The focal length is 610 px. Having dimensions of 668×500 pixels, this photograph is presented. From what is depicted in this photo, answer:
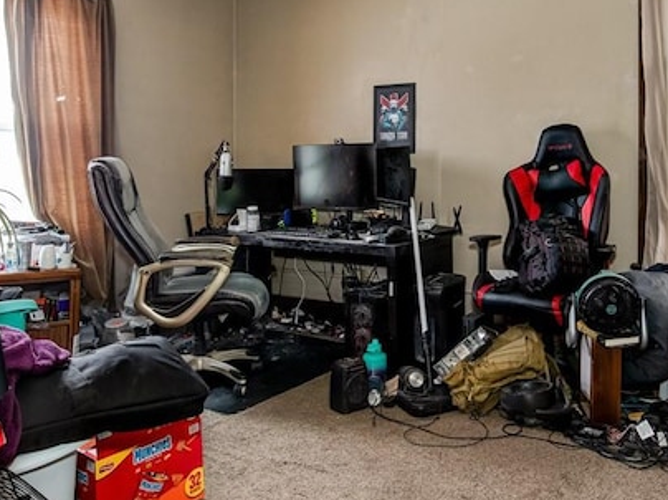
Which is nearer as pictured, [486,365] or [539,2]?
[486,365]

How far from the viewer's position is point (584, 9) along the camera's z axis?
329cm

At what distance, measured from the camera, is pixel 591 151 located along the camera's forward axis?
336 centimetres

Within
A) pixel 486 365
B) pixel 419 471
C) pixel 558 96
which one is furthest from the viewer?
pixel 558 96

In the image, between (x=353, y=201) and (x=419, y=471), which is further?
(x=353, y=201)

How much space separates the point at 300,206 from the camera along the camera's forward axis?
4051 millimetres

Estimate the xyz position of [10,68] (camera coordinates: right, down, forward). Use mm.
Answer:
(-1820, -1035, 3581)

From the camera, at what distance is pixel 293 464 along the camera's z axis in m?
2.41

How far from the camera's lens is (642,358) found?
2.54 meters

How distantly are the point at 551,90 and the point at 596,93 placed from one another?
26cm

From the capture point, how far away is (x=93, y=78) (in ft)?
12.8

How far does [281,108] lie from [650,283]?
3.04 meters

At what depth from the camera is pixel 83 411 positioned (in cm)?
167

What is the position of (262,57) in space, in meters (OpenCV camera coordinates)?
(-0.55, -1.50, 4.72)

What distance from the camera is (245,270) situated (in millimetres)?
4288

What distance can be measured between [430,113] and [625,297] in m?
1.97

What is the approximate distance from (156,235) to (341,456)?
1.40m

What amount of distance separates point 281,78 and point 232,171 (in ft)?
2.77

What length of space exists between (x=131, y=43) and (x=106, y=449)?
3.08 m

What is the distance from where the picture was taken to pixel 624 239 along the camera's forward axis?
10.9 ft

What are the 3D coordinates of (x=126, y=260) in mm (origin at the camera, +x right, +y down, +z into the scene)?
(-1341, 56, 4177)

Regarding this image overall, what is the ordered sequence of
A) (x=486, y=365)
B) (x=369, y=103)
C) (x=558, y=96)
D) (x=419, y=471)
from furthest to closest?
1. (x=369, y=103)
2. (x=558, y=96)
3. (x=486, y=365)
4. (x=419, y=471)

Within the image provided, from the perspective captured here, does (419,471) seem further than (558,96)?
No
